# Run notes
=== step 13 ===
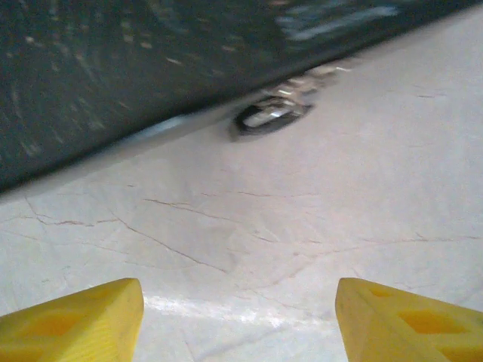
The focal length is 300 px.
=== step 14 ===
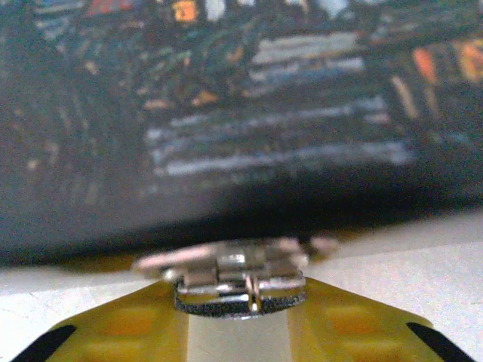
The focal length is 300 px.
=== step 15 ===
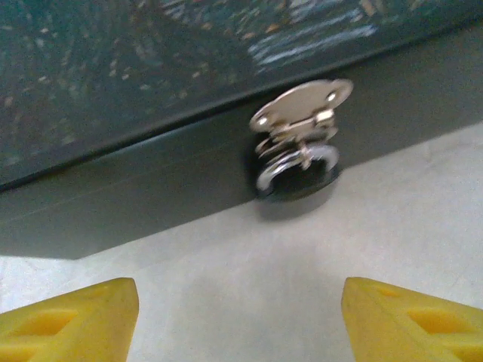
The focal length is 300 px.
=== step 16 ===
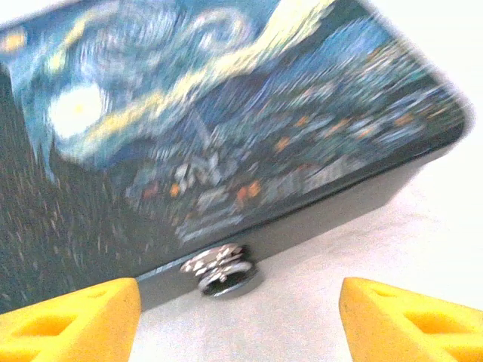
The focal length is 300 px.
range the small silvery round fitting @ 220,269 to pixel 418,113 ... 10.5 cm
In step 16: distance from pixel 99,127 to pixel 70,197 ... 3.5 cm
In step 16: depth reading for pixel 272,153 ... 12.0 cm
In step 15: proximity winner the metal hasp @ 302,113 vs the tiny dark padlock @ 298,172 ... The metal hasp
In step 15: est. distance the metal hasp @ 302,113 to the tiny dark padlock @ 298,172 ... 2.7 cm
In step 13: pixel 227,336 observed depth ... 15.7 cm
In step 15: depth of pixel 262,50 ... 6.1 cm
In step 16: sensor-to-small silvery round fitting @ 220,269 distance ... 13.1 cm
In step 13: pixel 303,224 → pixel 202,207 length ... 5.4 cm
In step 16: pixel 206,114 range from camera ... 13.2 cm
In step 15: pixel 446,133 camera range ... 13.5 cm
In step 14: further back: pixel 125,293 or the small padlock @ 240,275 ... Pixel 125,293
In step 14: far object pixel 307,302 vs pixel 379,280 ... Pixel 379,280
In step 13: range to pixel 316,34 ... 6.3 cm
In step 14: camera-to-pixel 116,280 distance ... 10.9 cm
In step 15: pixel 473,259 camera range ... 11.9 cm
